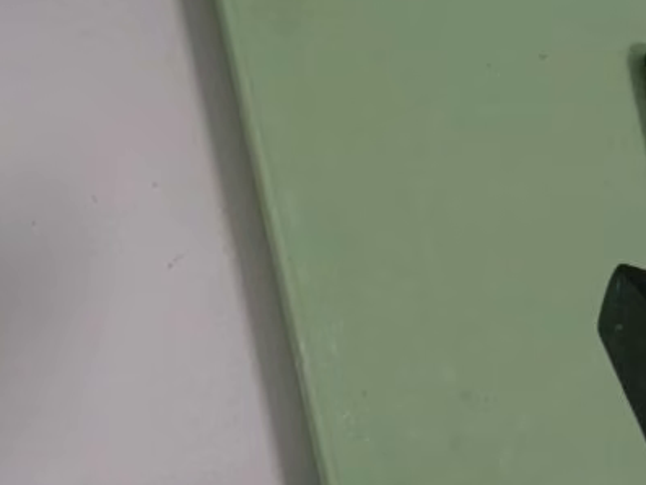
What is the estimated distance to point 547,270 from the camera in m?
0.279

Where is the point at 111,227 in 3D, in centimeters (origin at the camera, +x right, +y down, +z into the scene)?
(-5.3, -0.4, 25.7)

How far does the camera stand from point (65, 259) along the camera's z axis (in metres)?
0.253

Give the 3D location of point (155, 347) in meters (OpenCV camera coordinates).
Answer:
(-0.041, 0.026, 0.254)

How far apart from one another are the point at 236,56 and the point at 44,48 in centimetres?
4.8

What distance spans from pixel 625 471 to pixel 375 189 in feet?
0.307

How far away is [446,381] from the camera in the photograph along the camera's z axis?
26.7cm

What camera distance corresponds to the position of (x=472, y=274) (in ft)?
0.898

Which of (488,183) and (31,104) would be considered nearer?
(31,104)

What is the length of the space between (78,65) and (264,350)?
8.5 centimetres

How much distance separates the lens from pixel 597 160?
0.287 meters

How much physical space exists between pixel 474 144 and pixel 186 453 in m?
0.107

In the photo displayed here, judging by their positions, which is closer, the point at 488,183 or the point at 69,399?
the point at 69,399

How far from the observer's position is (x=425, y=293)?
27.0 cm

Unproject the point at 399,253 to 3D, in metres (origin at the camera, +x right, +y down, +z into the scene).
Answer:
(0.018, 0.003, 0.270)

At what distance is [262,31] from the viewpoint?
27.3cm

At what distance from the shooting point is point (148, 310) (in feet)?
0.838

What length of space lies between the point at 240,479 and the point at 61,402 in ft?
0.156

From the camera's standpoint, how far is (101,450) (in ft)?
0.809
